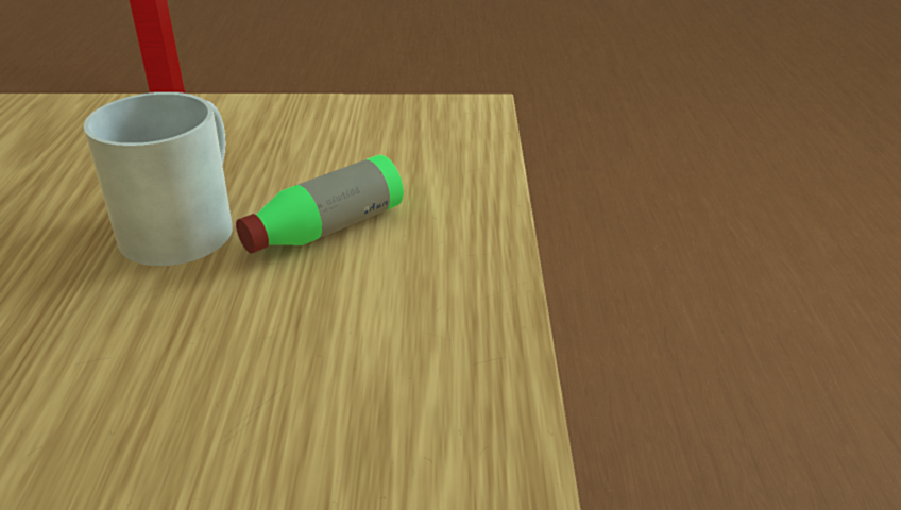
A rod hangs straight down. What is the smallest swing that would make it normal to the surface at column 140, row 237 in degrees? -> 89
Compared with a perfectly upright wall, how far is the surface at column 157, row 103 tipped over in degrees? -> 0
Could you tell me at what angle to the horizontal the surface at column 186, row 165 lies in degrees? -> 90
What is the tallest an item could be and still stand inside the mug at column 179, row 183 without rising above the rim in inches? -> 4.1
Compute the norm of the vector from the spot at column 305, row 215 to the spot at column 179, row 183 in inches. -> 3.9
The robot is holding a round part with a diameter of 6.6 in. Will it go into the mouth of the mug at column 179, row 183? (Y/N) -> N
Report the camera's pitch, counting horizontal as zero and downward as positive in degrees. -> 35
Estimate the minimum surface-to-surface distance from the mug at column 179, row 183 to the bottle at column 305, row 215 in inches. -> 0.8
